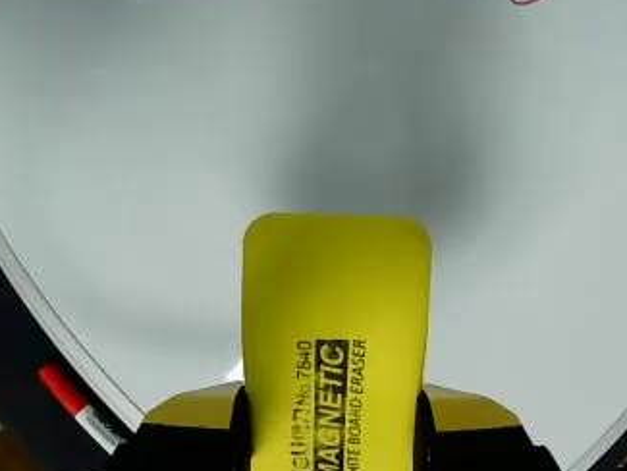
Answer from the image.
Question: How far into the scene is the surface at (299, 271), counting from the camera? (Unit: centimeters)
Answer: Roughly 9.7 cm

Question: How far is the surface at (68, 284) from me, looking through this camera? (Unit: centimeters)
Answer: Roughly 21.0 cm

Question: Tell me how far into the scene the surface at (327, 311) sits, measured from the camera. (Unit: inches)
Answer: Roughly 3.7 in

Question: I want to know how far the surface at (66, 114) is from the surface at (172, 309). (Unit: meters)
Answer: Roughly 0.131 m

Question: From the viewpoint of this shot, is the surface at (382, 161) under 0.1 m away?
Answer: No

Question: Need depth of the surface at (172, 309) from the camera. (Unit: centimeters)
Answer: Roughly 20.7 cm

